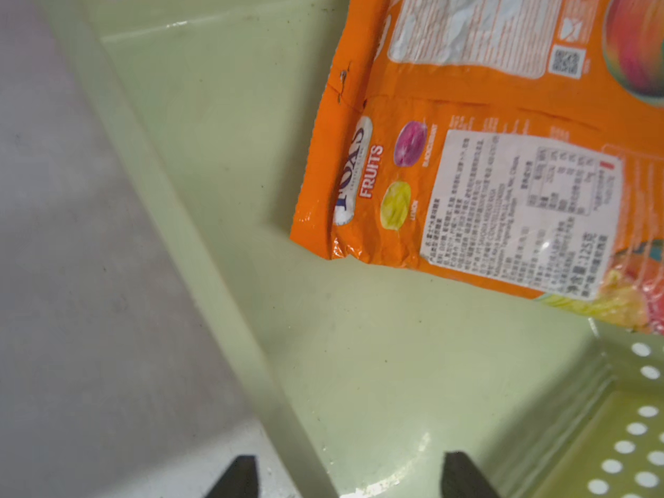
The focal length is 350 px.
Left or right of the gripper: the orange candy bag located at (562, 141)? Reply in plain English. From what I can see, right.
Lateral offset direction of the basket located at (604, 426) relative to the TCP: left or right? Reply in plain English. Right for the basket.
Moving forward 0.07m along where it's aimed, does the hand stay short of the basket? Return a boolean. true
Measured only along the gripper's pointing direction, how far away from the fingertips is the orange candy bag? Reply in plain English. 0.068m forward.
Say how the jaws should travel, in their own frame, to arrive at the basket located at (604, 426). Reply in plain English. Shift 0.162m right, 0.091m down and 0.086m forward.
